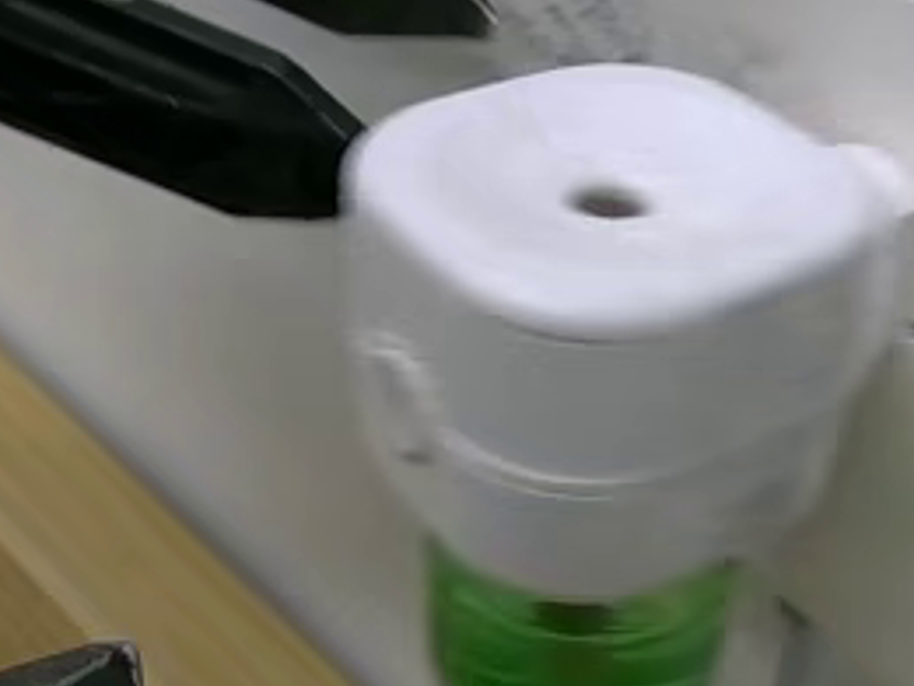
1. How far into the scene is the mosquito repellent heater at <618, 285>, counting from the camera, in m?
~0.147 m
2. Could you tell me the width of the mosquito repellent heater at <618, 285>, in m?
~0.068 m
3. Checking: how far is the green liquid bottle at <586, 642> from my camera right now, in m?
~0.183 m
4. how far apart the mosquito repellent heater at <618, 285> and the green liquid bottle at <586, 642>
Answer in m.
~0.054 m
